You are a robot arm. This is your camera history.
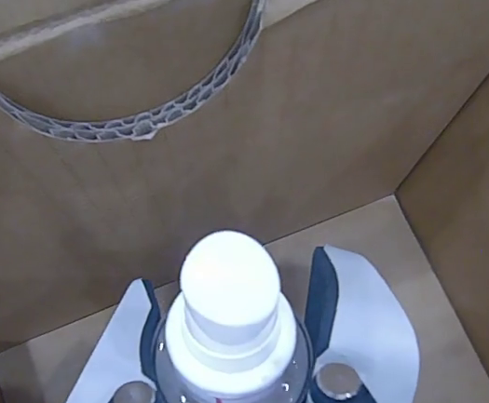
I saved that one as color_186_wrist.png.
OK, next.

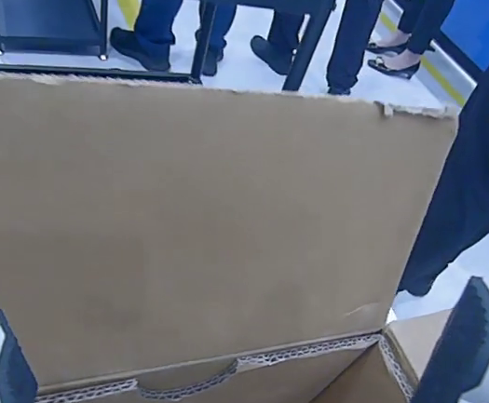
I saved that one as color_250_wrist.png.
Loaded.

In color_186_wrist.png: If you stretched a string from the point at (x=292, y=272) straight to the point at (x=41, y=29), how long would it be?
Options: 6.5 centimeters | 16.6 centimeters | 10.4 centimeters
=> 16.6 centimeters
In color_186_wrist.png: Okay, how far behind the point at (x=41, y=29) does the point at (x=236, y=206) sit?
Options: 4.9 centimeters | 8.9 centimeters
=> 8.9 centimeters
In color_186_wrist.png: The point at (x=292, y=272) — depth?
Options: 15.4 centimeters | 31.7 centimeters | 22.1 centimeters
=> 22.1 centimeters
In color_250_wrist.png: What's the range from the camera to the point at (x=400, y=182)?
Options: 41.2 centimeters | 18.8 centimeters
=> 18.8 centimeters
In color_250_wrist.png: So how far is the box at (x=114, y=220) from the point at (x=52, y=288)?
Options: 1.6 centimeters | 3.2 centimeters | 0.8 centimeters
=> 3.2 centimeters
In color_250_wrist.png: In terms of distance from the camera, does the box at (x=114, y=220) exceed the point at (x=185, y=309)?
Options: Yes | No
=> No
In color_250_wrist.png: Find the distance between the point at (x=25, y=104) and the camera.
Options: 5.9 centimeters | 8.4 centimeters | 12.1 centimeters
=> 12.1 centimeters
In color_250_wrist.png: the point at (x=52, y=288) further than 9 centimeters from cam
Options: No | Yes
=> Yes
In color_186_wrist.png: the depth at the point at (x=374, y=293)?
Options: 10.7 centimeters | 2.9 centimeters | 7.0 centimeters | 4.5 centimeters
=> 10.7 centimeters
